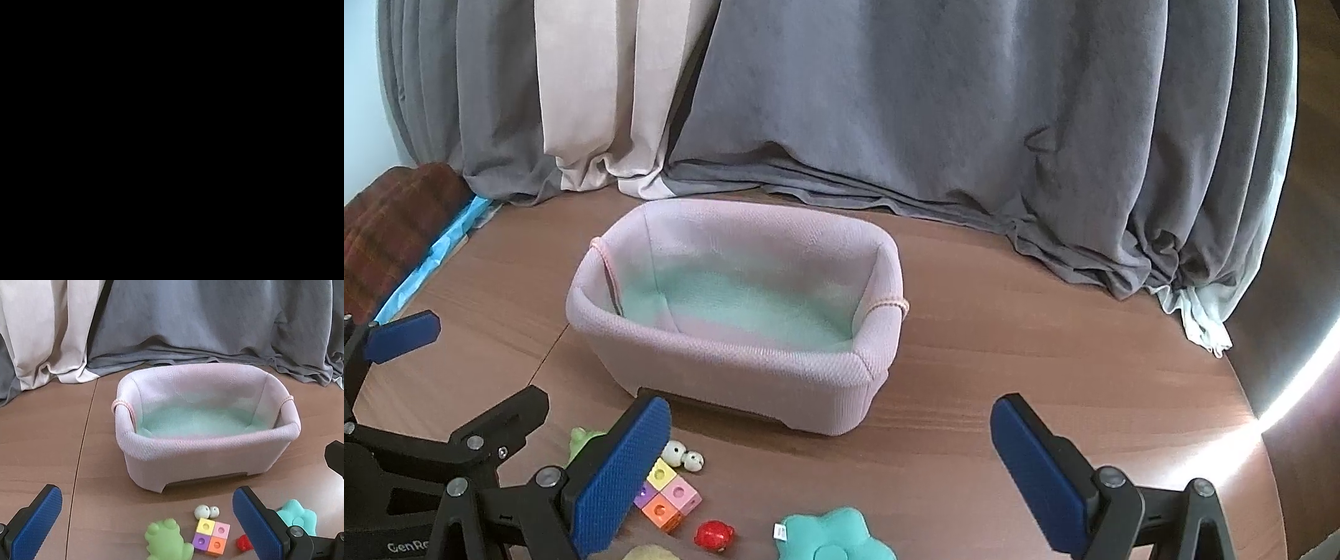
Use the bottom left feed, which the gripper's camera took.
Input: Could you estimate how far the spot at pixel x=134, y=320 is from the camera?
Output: Roughly 40.0 centimeters from the viewpoint.
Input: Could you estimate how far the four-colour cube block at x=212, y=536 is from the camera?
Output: Roughly 20.6 centimeters from the viewpoint.
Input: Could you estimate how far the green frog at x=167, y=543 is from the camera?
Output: Roughly 18.1 centimeters from the viewpoint.
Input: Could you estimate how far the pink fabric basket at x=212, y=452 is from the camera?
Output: Roughly 20.0 centimeters from the viewpoint.
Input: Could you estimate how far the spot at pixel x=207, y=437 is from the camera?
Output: Roughly 32.1 centimeters from the viewpoint.
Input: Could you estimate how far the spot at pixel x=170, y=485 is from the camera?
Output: Roughly 26.1 centimeters from the viewpoint.
